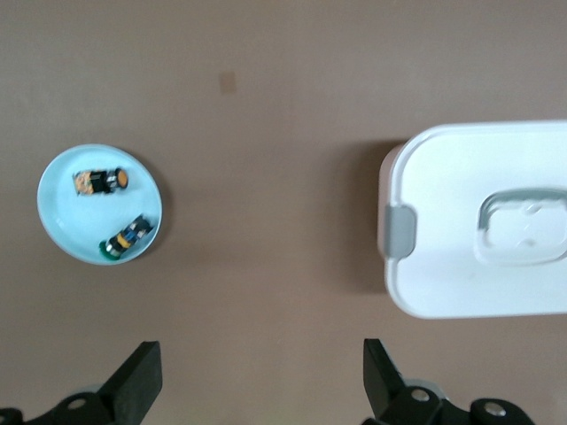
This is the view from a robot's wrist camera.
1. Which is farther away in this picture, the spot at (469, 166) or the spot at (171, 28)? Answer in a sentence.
Of the spot at (469, 166) and the spot at (171, 28), the more remote from the camera is the spot at (171, 28).
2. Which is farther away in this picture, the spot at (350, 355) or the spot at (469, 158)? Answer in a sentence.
Of the spot at (350, 355) and the spot at (469, 158), the more remote from the camera is the spot at (350, 355).
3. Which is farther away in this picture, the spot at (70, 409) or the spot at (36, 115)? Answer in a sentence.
Of the spot at (70, 409) and the spot at (36, 115), the more remote from the camera is the spot at (36, 115).
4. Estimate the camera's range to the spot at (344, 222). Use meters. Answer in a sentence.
Along the camera's viewing axis, the spot at (344, 222) is 0.556 m out.
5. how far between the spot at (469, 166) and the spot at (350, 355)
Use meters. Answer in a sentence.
Going straight from the spot at (469, 166) to the spot at (350, 355) covers 0.394 m.
